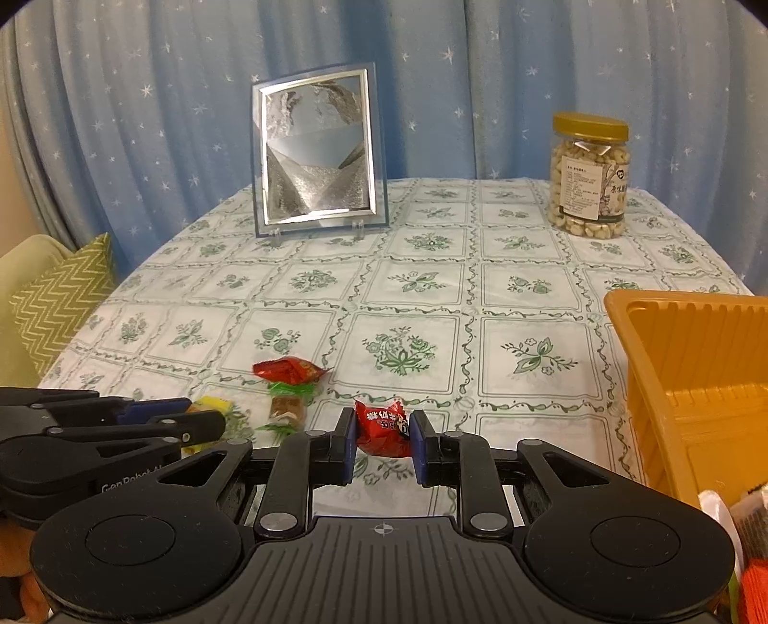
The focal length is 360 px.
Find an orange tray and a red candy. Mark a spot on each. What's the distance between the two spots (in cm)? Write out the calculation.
Orange tray: pixel (672, 365), depth ≈ 17.5 cm
Red candy: pixel (384, 428), depth ≈ 13.0 cm
Offset in the image plane ≈ 18.6 cm
Depth offset = 17.5 - 13.0 = 4.5 cm
Total distance = √(offset in the image plane² + depth offset²) = √(18.6² + 4.5²) = 19.1 cm
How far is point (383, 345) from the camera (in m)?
0.262
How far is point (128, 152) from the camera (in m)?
0.734
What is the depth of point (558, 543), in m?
0.048
